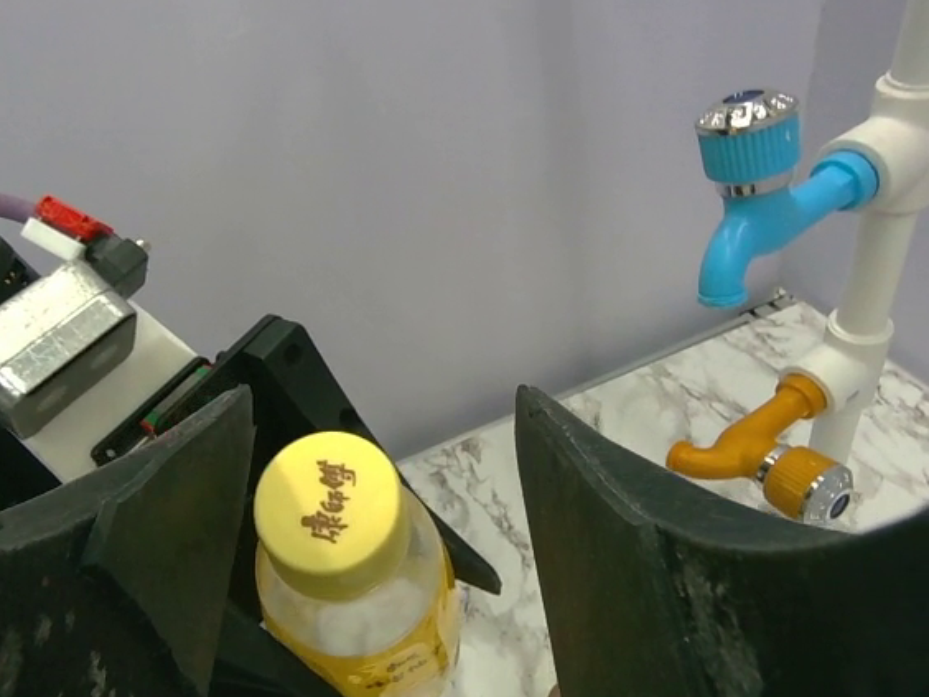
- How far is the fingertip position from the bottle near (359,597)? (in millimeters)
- 42 mm
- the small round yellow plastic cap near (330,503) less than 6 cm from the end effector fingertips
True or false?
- true
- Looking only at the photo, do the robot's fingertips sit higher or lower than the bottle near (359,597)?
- higher
